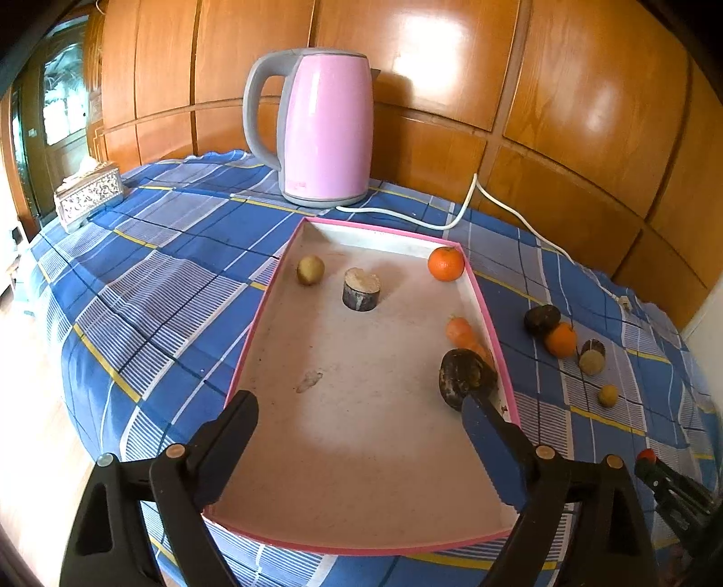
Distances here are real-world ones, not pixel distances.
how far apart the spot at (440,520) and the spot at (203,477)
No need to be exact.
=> 14 cm
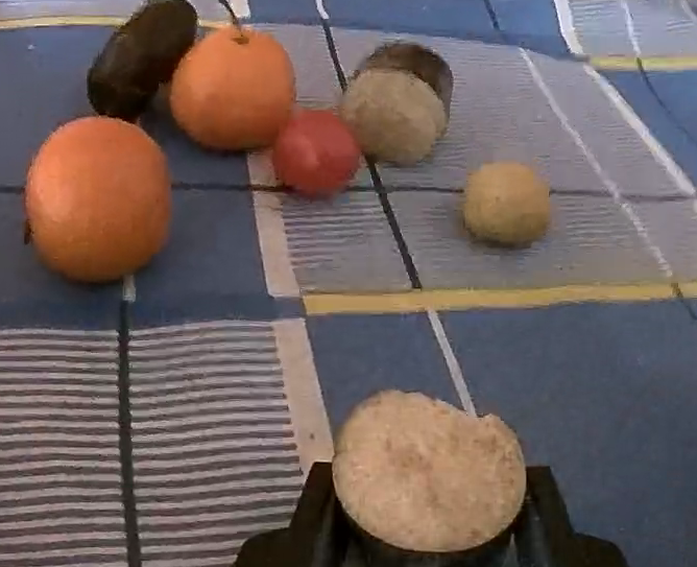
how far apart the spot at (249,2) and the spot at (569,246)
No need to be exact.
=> 18 cm
